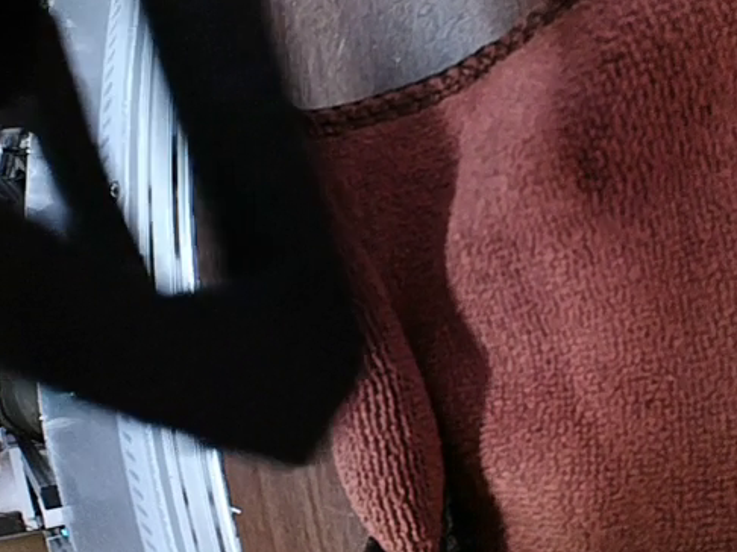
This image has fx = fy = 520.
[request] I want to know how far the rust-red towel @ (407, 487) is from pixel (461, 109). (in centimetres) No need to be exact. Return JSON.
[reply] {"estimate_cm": 7}
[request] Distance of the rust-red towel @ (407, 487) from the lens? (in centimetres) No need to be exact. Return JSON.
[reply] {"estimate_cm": 8}
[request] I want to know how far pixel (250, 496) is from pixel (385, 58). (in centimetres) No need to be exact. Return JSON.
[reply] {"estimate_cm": 15}
